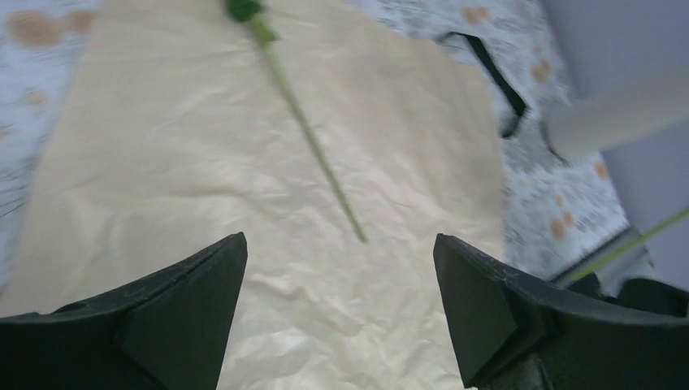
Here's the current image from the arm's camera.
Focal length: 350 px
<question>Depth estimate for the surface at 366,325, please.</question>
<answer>39.4 cm</answer>
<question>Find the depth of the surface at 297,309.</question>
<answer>35.1 cm</answer>
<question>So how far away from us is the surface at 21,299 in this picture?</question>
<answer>27.2 cm</answer>
